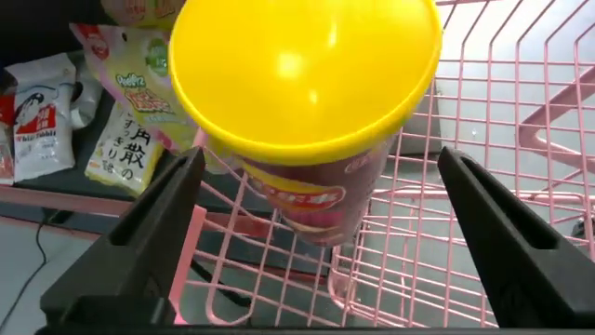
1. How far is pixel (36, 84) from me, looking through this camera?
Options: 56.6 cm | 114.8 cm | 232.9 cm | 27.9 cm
56.6 cm
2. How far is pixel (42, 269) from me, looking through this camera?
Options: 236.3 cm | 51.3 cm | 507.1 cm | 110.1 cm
110.1 cm
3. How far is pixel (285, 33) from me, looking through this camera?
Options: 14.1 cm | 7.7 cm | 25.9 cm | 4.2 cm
7.7 cm
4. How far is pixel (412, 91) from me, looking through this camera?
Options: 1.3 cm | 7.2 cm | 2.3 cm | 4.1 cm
7.2 cm
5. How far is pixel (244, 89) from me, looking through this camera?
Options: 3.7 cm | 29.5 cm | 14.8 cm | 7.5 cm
7.5 cm
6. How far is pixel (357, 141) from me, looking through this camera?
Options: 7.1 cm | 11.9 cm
7.1 cm
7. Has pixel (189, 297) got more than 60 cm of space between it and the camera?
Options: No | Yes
Yes
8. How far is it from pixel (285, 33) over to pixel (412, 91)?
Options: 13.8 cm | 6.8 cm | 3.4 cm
3.4 cm
